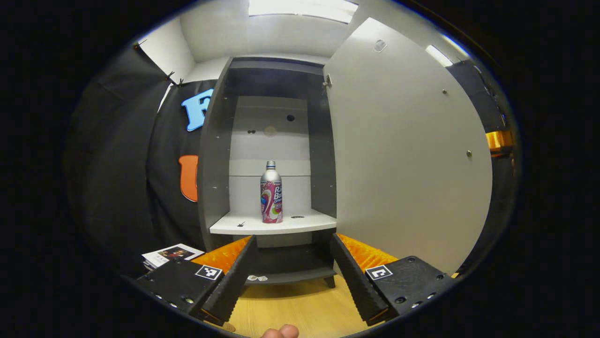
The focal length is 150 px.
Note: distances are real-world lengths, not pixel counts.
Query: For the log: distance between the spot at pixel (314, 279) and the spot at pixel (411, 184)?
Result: They're about 0.389 metres apart.
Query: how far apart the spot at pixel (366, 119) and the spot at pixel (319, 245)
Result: Somewhere around 0.516 metres.
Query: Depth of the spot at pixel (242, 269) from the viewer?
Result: Maybe 0.089 metres.
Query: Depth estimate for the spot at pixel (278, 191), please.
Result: Somewhere near 0.413 metres.
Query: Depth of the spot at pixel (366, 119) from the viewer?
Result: Maybe 0.287 metres.
